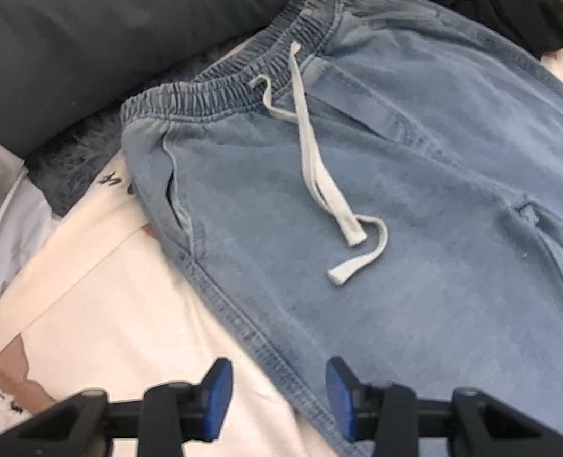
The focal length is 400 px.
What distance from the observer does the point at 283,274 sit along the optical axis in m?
0.286

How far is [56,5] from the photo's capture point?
9.28 inches

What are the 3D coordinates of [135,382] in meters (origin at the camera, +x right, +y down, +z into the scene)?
(-0.097, 0.101, 0.236)

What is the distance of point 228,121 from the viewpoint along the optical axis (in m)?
0.343

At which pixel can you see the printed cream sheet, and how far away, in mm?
(112, 325), 250 mm

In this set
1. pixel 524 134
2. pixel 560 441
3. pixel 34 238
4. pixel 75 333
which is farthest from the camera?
pixel 524 134

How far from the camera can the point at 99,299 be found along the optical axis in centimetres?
25.6

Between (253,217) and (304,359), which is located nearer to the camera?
(304,359)

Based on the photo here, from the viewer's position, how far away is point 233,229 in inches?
11.71

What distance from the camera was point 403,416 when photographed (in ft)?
0.260

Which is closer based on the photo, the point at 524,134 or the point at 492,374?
the point at 492,374

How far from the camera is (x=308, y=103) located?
0.363 metres

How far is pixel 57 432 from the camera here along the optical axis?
2.82 inches

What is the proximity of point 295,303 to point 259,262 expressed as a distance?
39mm

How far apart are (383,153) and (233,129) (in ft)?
0.437

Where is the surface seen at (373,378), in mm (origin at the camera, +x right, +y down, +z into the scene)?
(66, 104, 259)

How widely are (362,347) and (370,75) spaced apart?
0.272m

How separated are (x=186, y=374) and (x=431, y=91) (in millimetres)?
353
